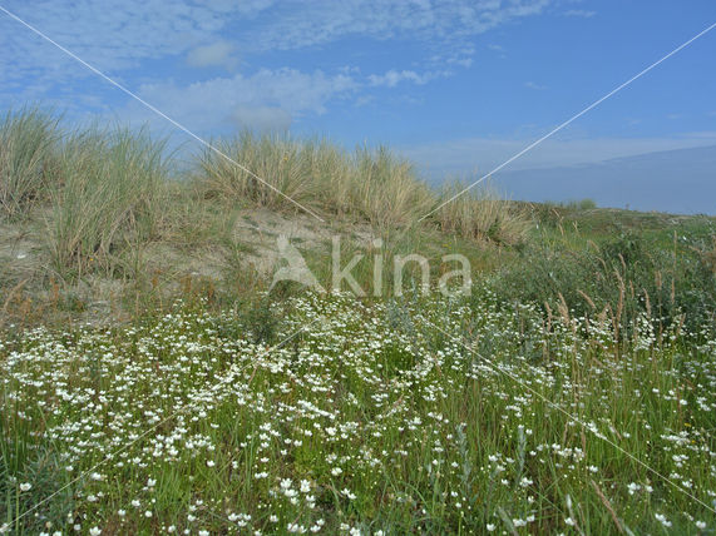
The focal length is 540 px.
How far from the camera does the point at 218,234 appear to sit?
8.16 meters

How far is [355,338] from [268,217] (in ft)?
16.6

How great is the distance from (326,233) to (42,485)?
7.27 m

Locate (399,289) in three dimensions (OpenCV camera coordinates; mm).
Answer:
(540, 285, 7075)

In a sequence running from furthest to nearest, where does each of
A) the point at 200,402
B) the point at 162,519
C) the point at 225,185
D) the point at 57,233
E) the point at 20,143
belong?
1. the point at 225,185
2. the point at 20,143
3. the point at 57,233
4. the point at 200,402
5. the point at 162,519

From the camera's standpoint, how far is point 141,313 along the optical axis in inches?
227

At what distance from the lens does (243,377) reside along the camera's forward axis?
427 centimetres

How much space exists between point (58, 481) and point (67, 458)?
1.12 ft

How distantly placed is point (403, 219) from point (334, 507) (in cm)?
854

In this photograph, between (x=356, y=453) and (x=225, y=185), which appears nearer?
(x=356, y=453)

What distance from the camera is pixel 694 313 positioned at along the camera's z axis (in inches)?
213

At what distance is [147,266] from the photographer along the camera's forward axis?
706 centimetres

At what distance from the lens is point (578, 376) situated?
157 inches

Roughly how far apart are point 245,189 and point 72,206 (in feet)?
12.5

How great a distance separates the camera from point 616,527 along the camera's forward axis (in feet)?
8.39

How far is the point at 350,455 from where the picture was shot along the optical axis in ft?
10.5

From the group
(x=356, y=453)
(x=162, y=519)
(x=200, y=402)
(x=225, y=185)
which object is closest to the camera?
(x=162, y=519)

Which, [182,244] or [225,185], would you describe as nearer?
[182,244]

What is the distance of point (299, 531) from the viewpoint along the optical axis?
247 centimetres

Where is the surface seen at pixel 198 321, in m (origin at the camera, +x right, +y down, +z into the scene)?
(-1.57, 0.53, 5.42)

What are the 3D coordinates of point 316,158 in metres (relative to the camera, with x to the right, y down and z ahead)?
(-0.91, -2.42, 12.02)

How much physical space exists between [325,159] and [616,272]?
7.74m
